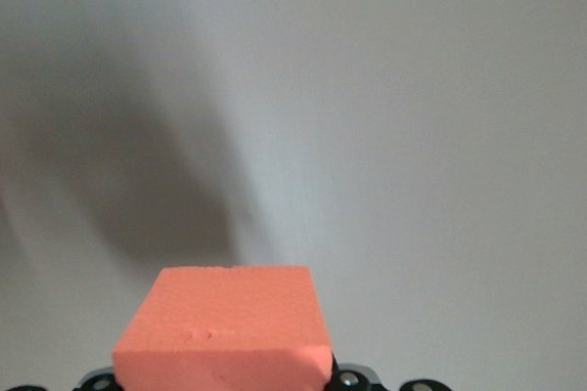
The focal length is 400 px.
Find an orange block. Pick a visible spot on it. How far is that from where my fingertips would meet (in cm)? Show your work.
Where the fingertips would meet: pixel (236, 340), depth ≈ 16.4 cm
Orange block: pixel (222, 357), depth ≈ 11.7 cm
Ahead = object depth - fingertip depth = 11.7 - 16.4 = -4.7 cm
Right of the fingertips ≈ -0.1 cm
Down from the fingertips ≈ -1.2 cm
Straight-line distance = √(ahead² + right² + down²) = √((-4.7)² + (-0.1)² + (-1.2)²) = 4.9 cm
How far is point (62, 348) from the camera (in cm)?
25.4
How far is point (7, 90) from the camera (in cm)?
22.4
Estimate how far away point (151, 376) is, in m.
0.115
